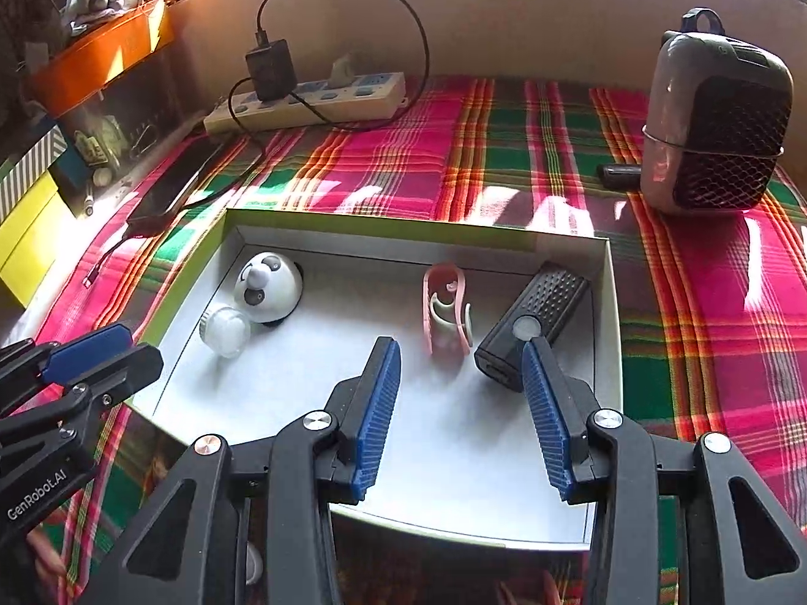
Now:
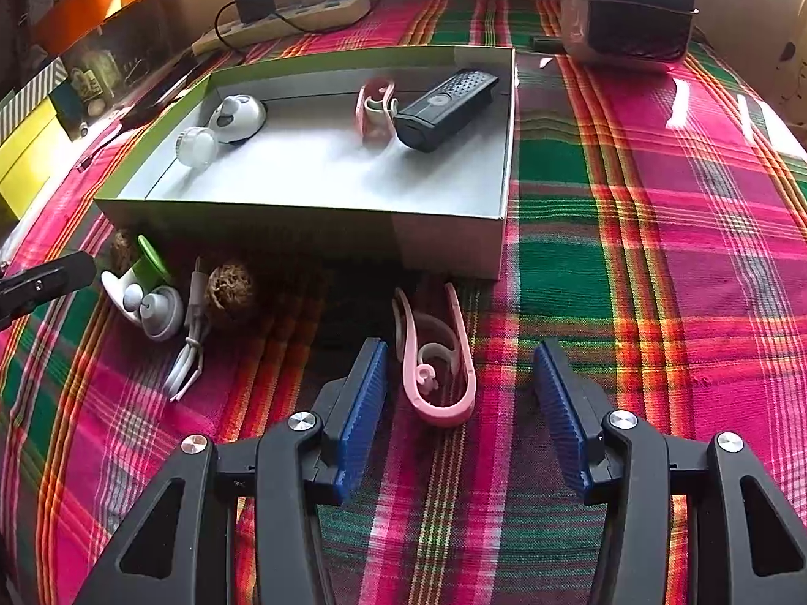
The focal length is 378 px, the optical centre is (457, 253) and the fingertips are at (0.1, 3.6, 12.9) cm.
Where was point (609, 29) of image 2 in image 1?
[700, 183]
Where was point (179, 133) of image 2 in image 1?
[201, 305]
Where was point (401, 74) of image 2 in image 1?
[469, 255]
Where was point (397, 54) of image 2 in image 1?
[465, 230]
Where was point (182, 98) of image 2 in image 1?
[199, 232]
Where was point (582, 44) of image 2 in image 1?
[666, 194]
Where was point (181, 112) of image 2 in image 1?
[200, 262]
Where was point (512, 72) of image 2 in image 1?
[603, 269]
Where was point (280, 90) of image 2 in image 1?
[316, 245]
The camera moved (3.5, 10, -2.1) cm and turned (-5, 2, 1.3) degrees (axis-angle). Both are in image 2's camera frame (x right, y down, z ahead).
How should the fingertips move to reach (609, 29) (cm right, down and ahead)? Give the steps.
Match in image 1: (700, 183)
Lens distortion: too large to triangulate
Depth ≈ 23.1 cm
Right of the camera ≈ 11.4 cm
Down from the camera ≈ -16.9 cm
Offset = (right, down, depth) − fingertips = (11.4, -16.9, 23.1) − (0.1, 3.6, 12.9) = (11.3, -20.5, 10.2) cm
Would closing now pinch that exact spot? no
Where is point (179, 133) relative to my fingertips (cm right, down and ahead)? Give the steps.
Match in image 1: (201, 305)
Lens distortion: too large to triangulate
Depth ≈ 21.4 cm
Right of the camera ≈ -20.8 cm
Down from the camera ≈ -9.0 cm
Offset = (right, down, depth) − fingertips = (-20.8, -9.0, 21.4) − (0.1, 3.6, 12.9) = (-20.9, -12.6, 8.5) cm
Would closing now pinch that exact spot? no
